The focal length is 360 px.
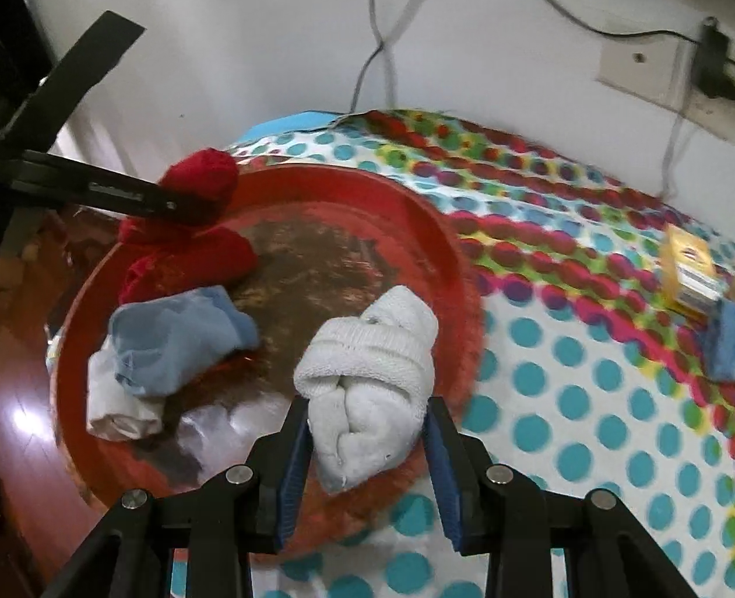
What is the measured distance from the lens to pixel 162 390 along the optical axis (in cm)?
17.9

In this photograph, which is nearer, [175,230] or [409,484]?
[409,484]

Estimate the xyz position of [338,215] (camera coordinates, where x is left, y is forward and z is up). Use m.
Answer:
(0.027, 0.321, 0.076)

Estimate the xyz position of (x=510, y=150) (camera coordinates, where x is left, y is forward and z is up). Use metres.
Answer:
(-0.163, 0.362, 0.170)

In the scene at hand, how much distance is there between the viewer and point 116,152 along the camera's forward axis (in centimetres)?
90.1

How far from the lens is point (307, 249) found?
297 millimetres

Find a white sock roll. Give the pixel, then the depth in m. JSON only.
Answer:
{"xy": [369, 368], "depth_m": 0.106}

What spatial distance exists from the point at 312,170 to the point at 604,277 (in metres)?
0.28

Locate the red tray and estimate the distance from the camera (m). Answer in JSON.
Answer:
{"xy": [445, 245], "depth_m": 0.242}

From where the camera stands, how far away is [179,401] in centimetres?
21.6

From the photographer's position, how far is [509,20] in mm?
269

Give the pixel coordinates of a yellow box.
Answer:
(689, 275)

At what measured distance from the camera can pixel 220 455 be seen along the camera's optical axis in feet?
0.50

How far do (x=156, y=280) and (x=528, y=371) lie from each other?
25.9 cm

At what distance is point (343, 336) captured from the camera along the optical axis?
115mm

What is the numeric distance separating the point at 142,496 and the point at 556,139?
45.5 cm

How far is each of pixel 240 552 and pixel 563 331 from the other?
0.24 meters

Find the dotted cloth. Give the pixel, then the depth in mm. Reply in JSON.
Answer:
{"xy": [573, 385], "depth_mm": 199}

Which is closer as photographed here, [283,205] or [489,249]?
[489,249]

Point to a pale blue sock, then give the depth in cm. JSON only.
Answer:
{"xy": [176, 339], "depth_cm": 18.7}

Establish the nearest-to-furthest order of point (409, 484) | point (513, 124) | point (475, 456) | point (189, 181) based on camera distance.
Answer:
point (475, 456) → point (409, 484) → point (189, 181) → point (513, 124)

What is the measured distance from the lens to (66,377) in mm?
200
